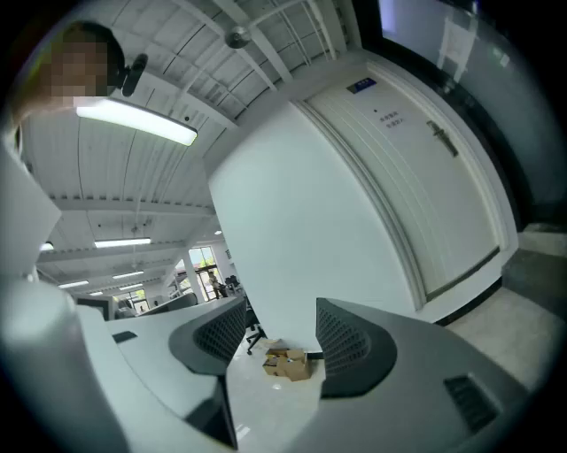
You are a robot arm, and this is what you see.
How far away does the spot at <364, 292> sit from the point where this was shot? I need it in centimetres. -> ~90.0 centimetres
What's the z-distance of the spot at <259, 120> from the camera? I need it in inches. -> ~52.1 inches
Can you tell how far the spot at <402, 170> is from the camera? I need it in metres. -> ~0.782 metres
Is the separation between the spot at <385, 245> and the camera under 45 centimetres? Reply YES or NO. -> NO
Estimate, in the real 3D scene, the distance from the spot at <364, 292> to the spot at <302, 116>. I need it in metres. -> ~1.667 metres
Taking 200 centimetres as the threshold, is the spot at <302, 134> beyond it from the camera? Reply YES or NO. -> NO
